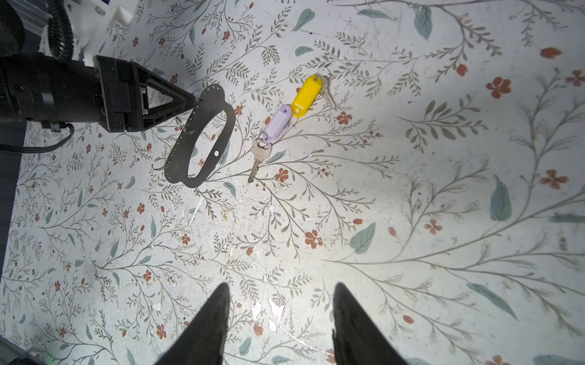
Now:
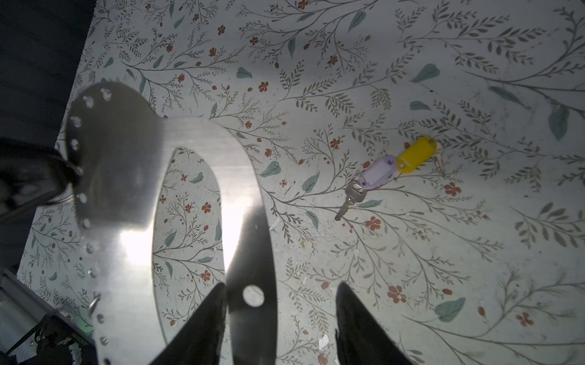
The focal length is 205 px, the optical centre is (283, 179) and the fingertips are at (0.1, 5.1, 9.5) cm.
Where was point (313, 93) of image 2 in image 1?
[215, 70]
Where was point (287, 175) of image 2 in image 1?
[203, 153]
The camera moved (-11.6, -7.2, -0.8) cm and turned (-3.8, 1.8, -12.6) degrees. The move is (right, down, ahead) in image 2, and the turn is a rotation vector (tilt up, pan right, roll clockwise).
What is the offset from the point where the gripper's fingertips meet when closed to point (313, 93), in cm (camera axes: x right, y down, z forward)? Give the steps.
In image 1: (215, 70)
Lens distortion: small
Corrected for the turn = (215, 70) rotated by (3.8, -1.8, 12.6) degrees = (233, 37)
Shift in x = 233 - 313 = -80 px
Pixels from centre = 233 - 283 = -50 px
Depth = (focal length · move right - pixels from centre · move ahead) / shift = (205 · (-11.6) - (-50) · (-0.8)) / (-80) = (-2378 - 40) / (-80) = -2418 / (-80) = 30.2 cm
Right of the camera ≈ 4.5 cm
Down from the camera ≈ -11.8 cm
Offset = (right, down, depth) - fingertips = (4.5, -11.8, 30.2) - (0.1, 5.1, 9.5) = (4.4, -16.9, 20.7) cm
Between the fingers? no
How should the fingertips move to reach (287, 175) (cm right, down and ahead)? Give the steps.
In image 1: (203, 153)
Lens distortion: small
Corrected for the turn = (203, 153) rotated by (3.8, -1.8, 12.6) degrees = (204, 121)
Shift in x = 204 - 287 = -83 px
Pixels from centre = 204 - 283 = -79 px
Depth = (focal length · move right - pixels from centre · move ahead) / shift = (205 · (-11.6) - (-79) · (-0.8)) / (-83) = (-2378 - 63.2) / (-83) = -2441.2 / (-83) = 29.4 cm
Right of the camera = (x - centre x) · depth / focal length = (287 - 283) · 29.4 / 205 = 0.6 cm
Down from the camera = (y - centre y) · depth / focal length = (175 - 179) · 29.4 / 205 = -0.6 cm
Offset = (right, down, depth) - fingertips = (0.6, -0.6, 29.4) - (0.1, 5.1, 9.5) = (0.5, -5.7, 19.9) cm
Between the fingers? no
